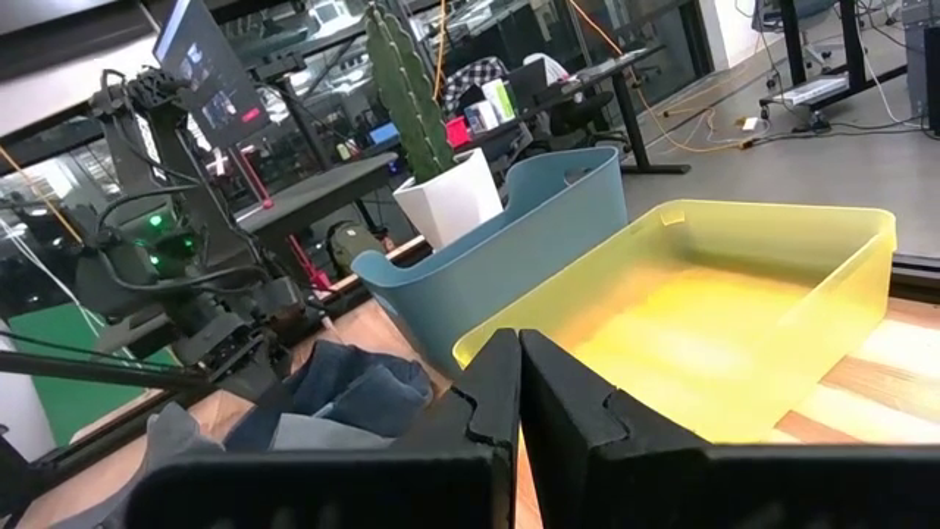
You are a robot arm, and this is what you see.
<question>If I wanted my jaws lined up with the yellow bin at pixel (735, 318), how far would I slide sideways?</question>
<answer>right 0.187 metres</answer>
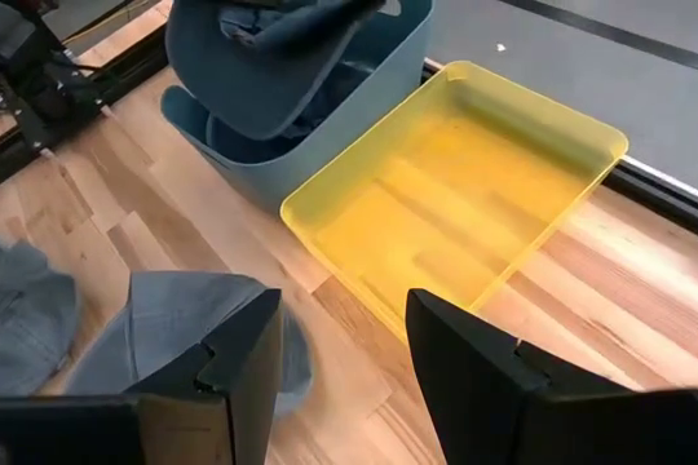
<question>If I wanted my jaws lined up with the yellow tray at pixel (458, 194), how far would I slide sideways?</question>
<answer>right 0.139 metres</answer>
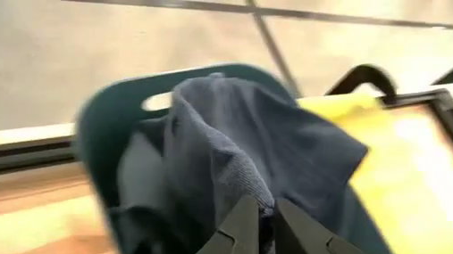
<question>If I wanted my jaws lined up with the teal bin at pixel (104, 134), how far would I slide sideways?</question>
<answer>left 0.118 metres</answer>
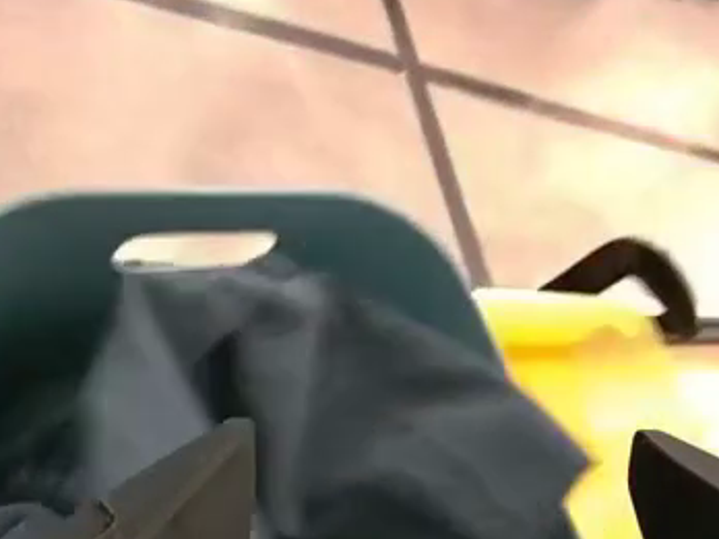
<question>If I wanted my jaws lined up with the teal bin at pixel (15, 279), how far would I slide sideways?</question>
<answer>left 0.132 metres</answer>
